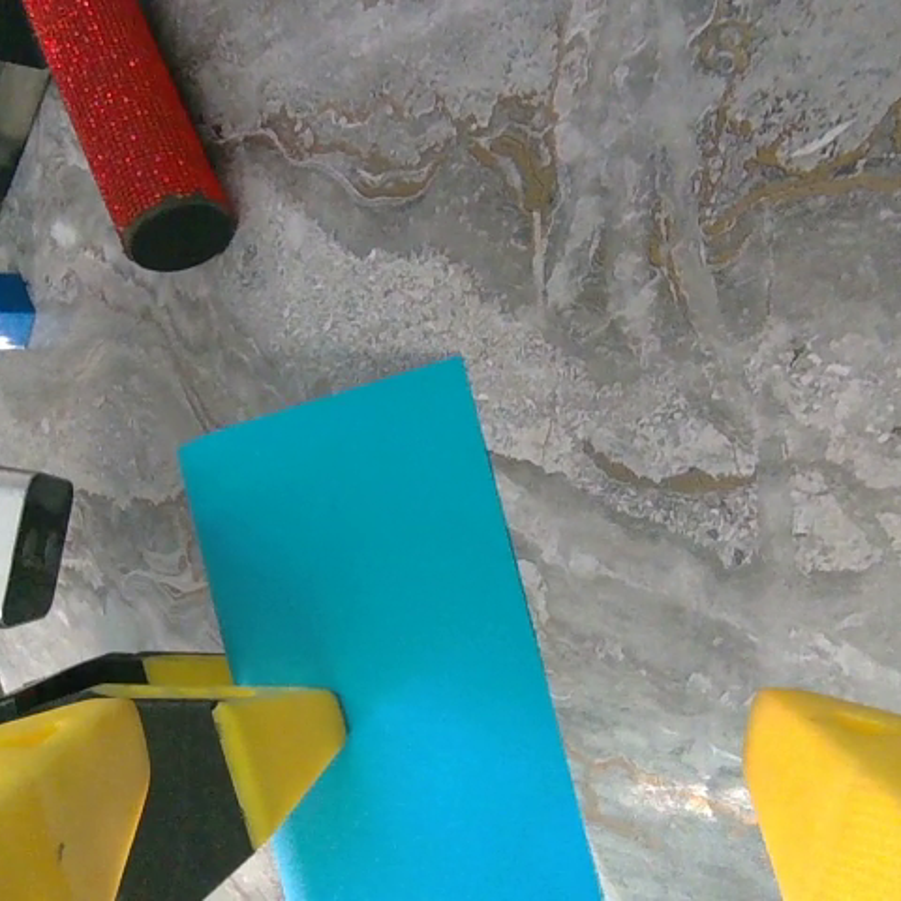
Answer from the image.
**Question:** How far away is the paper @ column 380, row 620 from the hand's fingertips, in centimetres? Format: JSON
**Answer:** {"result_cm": 10.6}

